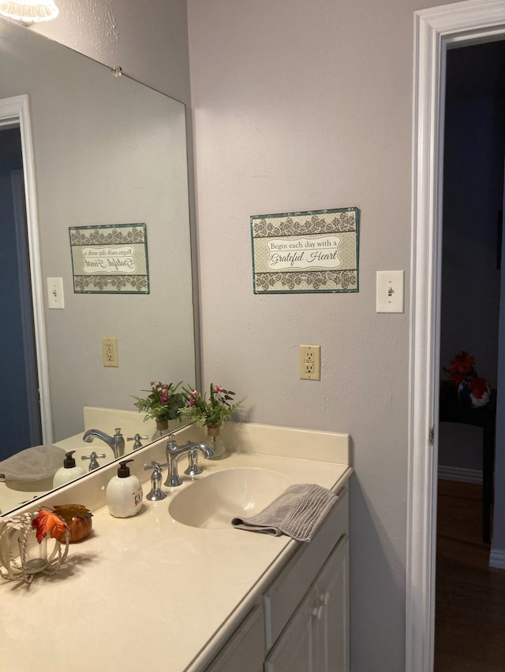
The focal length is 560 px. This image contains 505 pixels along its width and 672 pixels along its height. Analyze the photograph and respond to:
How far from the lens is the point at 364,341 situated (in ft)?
5.72

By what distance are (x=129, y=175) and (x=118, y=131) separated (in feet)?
0.43

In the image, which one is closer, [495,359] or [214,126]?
[214,126]

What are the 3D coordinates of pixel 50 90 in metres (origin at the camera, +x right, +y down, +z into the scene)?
(-0.49, -0.60, 1.36)

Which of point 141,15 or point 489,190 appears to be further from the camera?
point 489,190

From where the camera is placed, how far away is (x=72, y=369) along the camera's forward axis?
4.79ft

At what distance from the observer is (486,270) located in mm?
3807

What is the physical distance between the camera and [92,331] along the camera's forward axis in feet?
5.08

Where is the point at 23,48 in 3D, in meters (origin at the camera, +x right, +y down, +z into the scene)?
(-0.53, -0.66, 1.28)

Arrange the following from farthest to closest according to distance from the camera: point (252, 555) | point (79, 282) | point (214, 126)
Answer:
point (214, 126) → point (79, 282) → point (252, 555)

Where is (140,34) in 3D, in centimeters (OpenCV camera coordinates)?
(-34, -91, 169)

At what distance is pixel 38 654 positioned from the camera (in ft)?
3.02

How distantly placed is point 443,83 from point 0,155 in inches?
47.6

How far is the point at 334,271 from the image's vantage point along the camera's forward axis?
68.9 inches

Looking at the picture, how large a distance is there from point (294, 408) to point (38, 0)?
4.36ft

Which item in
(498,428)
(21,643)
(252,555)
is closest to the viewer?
(21,643)

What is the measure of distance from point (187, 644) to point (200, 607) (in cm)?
10

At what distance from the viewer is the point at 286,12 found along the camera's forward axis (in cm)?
173

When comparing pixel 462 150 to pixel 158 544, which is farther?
pixel 462 150

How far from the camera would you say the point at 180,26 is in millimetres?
1856

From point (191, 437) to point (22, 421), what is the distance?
763 millimetres

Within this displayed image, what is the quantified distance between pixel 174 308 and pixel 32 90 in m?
0.81

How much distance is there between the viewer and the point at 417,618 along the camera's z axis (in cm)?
176
